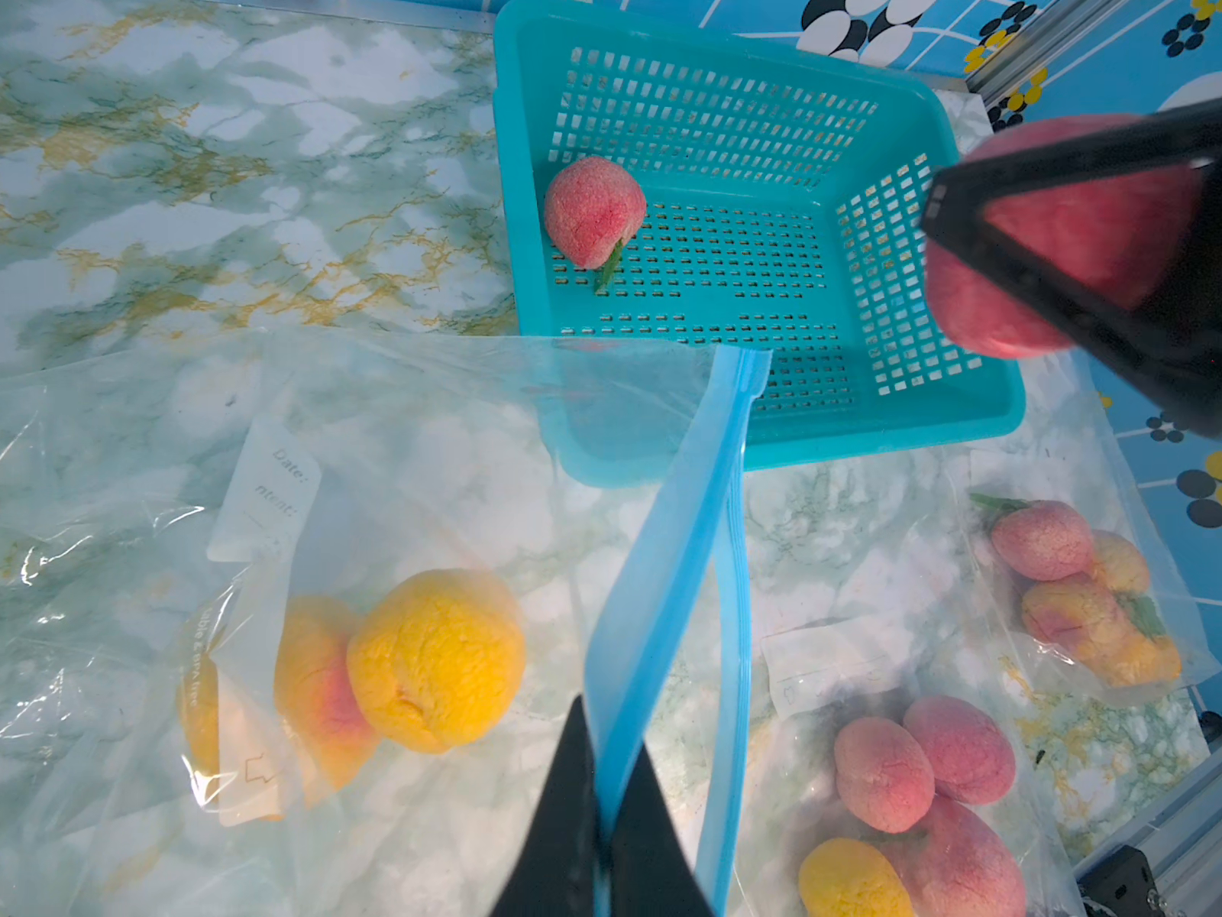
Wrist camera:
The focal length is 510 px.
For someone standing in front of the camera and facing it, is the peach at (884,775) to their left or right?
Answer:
left
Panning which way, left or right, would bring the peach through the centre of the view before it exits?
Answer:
right
